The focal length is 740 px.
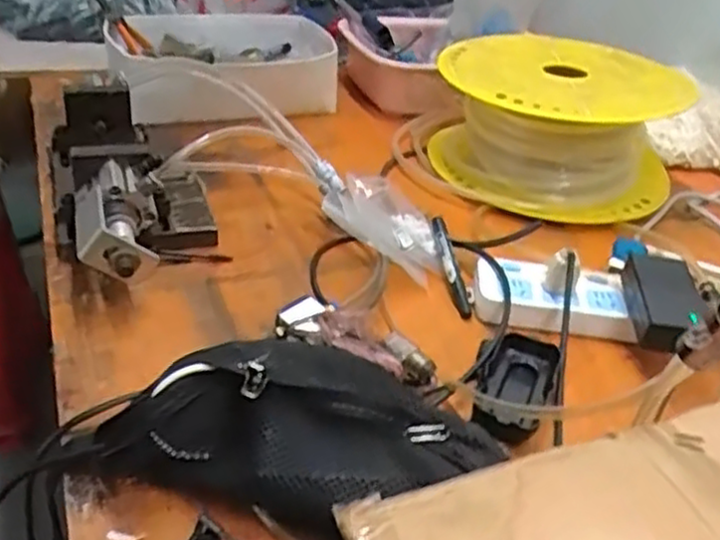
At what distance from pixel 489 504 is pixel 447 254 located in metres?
0.414

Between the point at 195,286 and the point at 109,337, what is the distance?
0.101m

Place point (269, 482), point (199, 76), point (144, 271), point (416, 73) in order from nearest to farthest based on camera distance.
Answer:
point (269, 482) < point (144, 271) < point (199, 76) < point (416, 73)

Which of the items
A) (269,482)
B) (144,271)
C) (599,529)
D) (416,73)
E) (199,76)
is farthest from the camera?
(416,73)

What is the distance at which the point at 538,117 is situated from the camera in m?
0.820

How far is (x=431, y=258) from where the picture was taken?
0.745 m

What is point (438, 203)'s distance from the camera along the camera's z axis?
894mm

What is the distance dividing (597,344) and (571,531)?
1.233 ft

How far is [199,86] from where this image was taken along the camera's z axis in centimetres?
92.1

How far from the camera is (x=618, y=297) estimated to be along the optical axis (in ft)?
2.281

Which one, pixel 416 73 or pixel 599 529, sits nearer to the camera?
pixel 599 529

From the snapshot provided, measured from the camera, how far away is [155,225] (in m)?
0.717

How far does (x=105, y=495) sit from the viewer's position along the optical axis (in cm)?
49.1

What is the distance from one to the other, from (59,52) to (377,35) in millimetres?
591

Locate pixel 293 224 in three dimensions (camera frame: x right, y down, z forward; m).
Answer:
(-0.074, -0.051, 0.828)

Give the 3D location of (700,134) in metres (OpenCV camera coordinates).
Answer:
(0.483, -0.192, 1.056)

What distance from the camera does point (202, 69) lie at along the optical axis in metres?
0.892

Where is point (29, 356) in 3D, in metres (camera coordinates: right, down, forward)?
(-0.625, 0.163, 1.405)

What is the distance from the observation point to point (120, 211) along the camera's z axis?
27.20 inches

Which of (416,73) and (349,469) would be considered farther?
(416,73)

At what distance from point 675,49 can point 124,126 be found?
0.972 meters

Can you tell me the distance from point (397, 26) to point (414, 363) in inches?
29.93

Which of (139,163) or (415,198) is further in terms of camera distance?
(415,198)
